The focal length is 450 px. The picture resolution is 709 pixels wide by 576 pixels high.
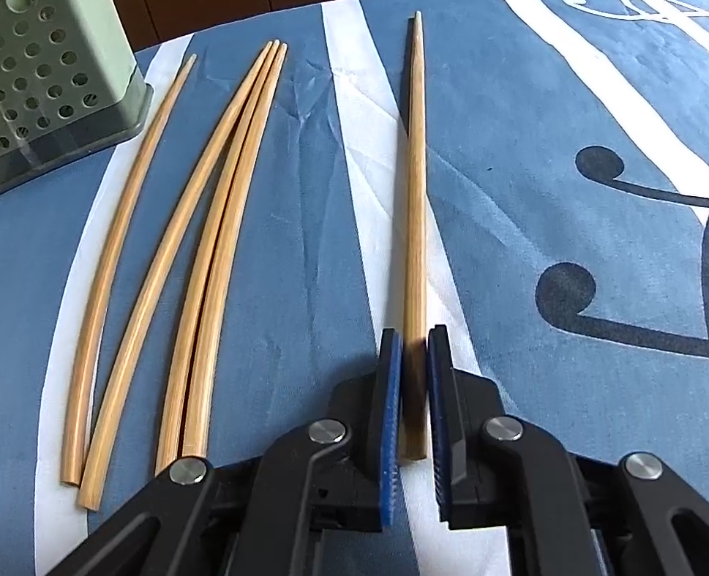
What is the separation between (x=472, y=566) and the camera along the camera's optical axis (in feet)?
0.323

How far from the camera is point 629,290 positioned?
0.131m

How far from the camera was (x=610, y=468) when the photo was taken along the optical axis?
7.0 centimetres

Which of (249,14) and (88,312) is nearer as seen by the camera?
(88,312)

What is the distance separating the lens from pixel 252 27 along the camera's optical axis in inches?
11.28

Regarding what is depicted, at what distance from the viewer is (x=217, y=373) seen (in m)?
0.141

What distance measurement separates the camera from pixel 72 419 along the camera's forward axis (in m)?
0.132

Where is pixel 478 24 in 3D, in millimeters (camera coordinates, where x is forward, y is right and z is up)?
(247, 77, 169)

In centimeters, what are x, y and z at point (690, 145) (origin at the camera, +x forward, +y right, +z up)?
(16.4, 15.9, 6.4)

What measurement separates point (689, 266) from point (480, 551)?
0.396 ft

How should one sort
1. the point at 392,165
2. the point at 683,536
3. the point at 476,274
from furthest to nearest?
the point at 392,165 → the point at 476,274 → the point at 683,536

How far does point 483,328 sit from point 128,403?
12.1cm

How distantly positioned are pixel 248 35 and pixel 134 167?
14.1 centimetres

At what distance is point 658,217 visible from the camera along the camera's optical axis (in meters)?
0.145

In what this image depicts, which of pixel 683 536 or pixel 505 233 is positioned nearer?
pixel 683 536

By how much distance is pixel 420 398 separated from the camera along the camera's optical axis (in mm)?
124

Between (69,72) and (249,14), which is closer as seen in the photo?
(69,72)

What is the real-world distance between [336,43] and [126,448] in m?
0.246

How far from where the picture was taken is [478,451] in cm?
8.0

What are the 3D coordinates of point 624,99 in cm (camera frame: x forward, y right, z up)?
(18.8, 13.8, 9.5)

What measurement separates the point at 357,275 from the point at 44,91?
205 mm

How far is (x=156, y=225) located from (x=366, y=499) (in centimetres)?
15.5

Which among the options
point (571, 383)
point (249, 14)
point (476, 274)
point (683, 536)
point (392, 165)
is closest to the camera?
point (683, 536)
